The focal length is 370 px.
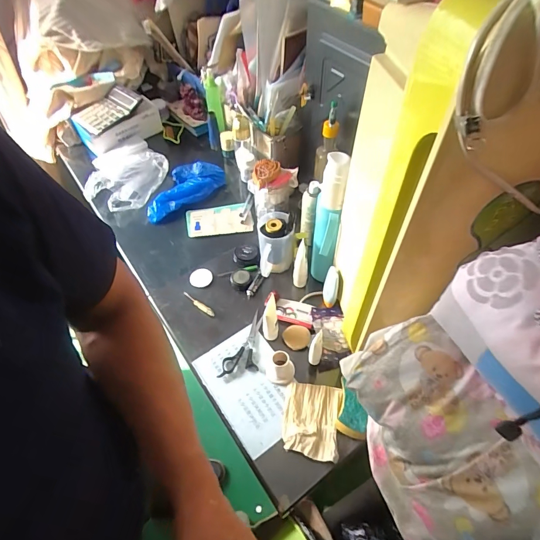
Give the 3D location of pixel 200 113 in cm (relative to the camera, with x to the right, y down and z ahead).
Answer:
(-22.8, -51.3, 120.2)

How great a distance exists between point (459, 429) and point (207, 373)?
45.3 cm

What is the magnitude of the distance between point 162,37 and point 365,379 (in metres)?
1.221

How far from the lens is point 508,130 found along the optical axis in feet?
0.938

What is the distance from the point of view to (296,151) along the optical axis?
1010mm

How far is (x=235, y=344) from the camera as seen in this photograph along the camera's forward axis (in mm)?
733

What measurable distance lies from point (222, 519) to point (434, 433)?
228 millimetres

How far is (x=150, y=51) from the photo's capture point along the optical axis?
1.222 meters

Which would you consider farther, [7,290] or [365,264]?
[365,264]

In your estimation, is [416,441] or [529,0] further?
[416,441]

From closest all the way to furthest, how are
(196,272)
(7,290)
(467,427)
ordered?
1. (7,290)
2. (467,427)
3. (196,272)

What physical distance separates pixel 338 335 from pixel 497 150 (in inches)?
18.78

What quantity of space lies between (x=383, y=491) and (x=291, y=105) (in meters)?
0.822

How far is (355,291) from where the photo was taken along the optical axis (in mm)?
808

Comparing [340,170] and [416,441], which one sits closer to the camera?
[416,441]

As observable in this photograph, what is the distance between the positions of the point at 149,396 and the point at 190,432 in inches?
2.26

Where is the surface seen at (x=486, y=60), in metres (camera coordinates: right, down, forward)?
(0.143, -0.138, 0.240)

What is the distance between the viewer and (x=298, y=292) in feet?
2.701

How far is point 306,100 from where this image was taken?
0.843 meters

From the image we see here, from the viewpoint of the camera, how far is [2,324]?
21.3cm

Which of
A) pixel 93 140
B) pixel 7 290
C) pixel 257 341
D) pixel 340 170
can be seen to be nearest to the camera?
pixel 7 290

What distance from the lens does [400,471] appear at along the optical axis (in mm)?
402

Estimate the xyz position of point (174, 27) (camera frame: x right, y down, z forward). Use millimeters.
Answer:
(-301, -761, 1150)
